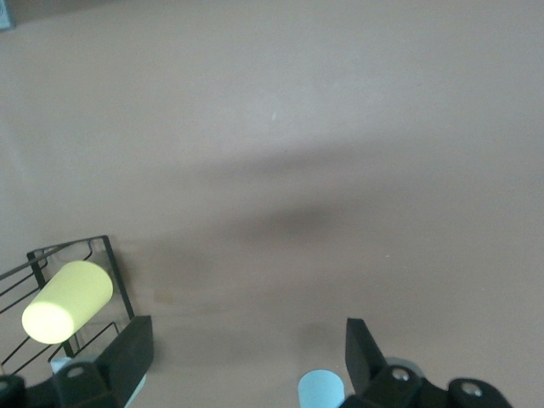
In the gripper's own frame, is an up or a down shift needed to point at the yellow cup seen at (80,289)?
down

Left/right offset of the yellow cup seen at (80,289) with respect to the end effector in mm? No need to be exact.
222 millimetres left

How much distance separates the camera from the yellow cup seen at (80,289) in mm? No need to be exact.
396 millimetres

